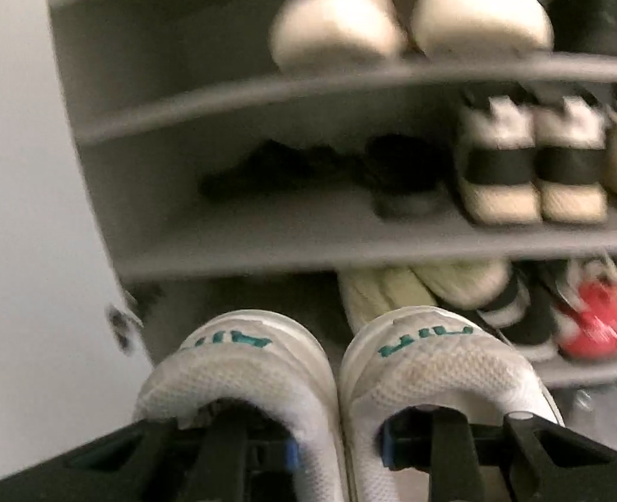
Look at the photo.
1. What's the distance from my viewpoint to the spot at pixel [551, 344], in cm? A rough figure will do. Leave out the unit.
48
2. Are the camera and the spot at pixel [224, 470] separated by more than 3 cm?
Yes.
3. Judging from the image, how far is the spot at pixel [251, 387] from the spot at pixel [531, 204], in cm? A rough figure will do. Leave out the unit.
44
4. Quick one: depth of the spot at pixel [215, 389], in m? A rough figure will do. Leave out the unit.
0.10
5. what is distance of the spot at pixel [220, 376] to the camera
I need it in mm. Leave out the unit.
97
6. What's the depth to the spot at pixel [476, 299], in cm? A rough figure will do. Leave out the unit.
45
